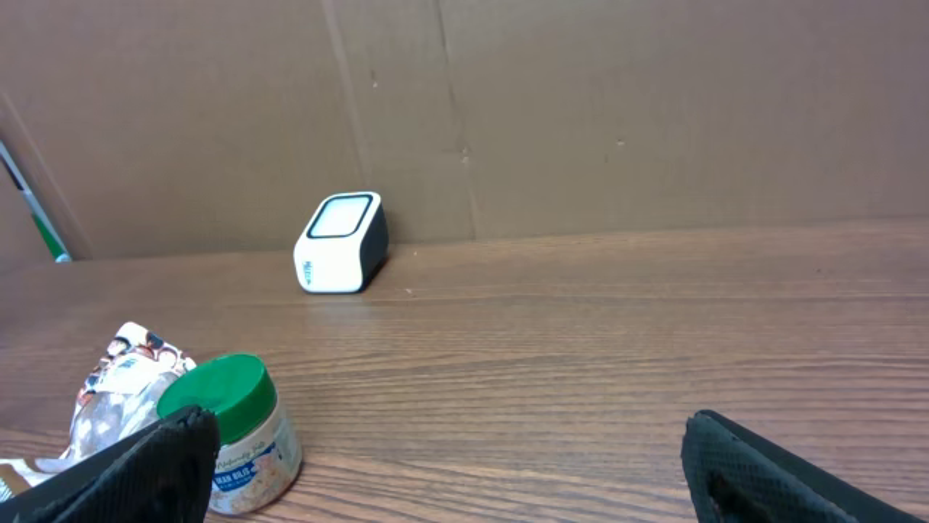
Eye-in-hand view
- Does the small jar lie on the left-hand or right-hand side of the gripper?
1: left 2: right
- 1
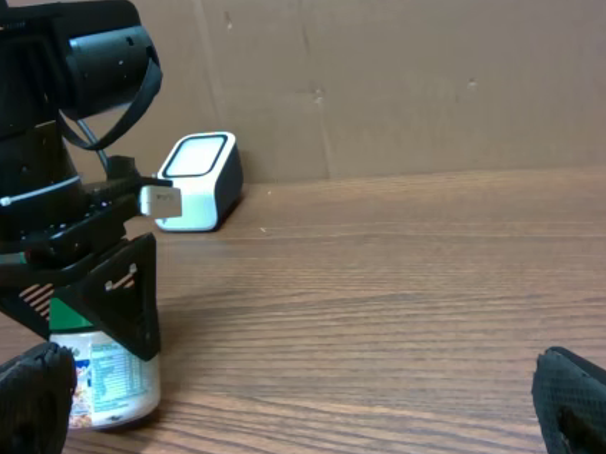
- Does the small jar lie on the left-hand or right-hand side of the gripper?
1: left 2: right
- 1
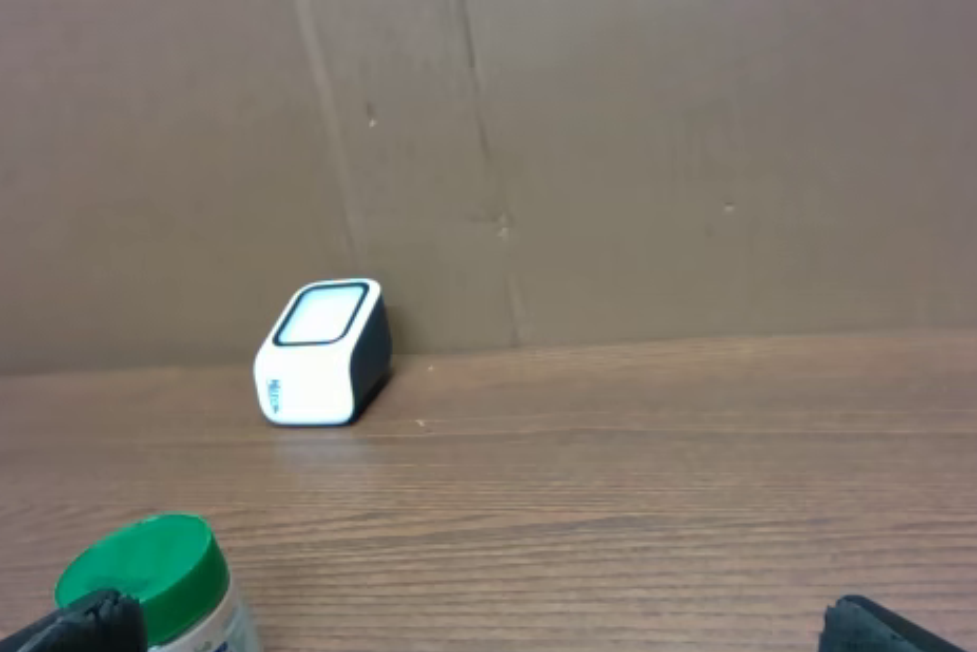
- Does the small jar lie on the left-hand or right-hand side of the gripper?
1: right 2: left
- 2
